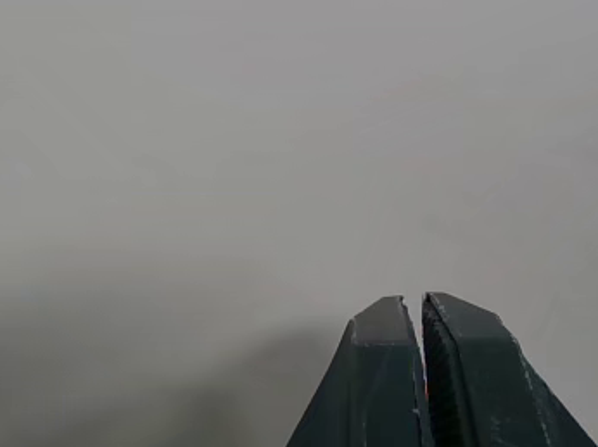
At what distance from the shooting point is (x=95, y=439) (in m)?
0.101

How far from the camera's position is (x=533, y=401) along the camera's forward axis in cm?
6.7

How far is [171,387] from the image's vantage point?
0.356 feet

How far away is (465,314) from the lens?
0.272ft

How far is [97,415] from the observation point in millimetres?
104

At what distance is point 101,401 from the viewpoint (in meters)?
0.105

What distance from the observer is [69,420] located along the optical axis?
4.05 inches
